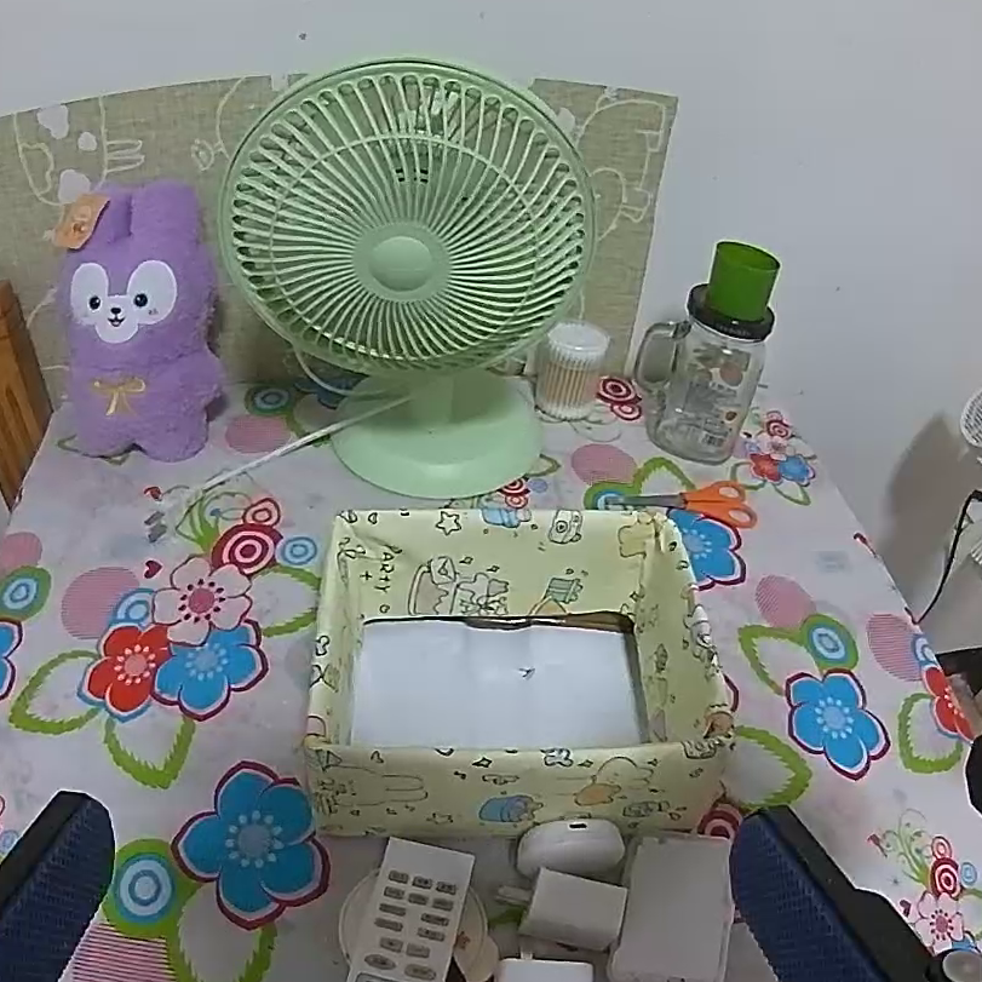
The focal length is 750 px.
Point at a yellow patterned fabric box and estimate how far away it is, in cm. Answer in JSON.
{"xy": [466, 563], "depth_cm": 42.4}
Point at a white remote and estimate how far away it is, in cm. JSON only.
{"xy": [398, 962], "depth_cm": 31.1}
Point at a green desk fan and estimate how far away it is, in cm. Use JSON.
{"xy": [406, 207], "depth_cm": 35.2}
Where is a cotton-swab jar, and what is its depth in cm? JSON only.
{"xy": [574, 350], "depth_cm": 58.8}
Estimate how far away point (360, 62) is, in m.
0.306
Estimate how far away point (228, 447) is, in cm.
59.7
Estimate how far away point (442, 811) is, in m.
0.346
